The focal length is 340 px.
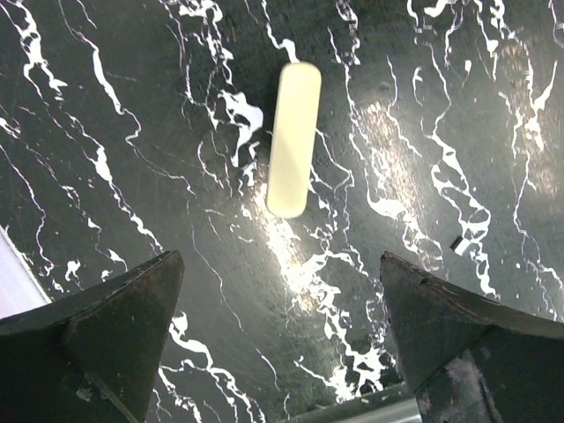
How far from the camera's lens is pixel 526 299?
30.8 cm

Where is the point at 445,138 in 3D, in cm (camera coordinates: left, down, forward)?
(-12.9, -6.0, 27.2)

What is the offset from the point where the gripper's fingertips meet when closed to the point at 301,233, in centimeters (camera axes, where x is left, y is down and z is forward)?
(-1.8, -0.3, 14.6)

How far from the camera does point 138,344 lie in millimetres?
106

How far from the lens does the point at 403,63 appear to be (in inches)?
10.14

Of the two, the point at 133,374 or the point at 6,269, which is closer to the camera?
the point at 133,374

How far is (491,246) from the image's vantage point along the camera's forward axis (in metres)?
0.295

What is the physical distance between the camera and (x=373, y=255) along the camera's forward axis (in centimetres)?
30.0

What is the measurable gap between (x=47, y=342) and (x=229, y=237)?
0.233 meters

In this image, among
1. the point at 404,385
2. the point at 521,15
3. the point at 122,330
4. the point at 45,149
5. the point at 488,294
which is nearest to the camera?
the point at 122,330

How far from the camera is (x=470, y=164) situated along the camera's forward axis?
277 mm

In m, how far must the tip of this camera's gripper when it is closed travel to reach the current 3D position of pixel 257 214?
0.145

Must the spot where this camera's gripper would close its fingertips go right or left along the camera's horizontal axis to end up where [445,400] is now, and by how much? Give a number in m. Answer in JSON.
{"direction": "right", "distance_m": 0.044}

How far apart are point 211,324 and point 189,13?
0.857 feet

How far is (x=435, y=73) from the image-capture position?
0.849 feet

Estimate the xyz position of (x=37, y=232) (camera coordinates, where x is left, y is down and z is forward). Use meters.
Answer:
(0.217, 0.015, 0.300)

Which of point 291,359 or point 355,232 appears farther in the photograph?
point 291,359

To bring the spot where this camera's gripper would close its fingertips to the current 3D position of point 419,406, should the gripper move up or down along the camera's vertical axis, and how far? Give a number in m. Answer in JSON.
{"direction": "down", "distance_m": 0.041}

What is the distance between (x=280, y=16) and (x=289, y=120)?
0.087 metres

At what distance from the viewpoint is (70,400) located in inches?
2.88

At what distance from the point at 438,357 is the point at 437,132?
22.1 cm

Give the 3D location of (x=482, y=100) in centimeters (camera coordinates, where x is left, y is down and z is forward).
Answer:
(-15.4, -8.9, 26.3)

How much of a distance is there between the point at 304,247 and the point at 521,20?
0.235 metres

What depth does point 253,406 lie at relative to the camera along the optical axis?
346 millimetres

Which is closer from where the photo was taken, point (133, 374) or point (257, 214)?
point (133, 374)

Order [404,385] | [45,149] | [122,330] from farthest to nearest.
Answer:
[404,385] > [45,149] > [122,330]

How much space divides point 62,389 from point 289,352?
28.0 centimetres
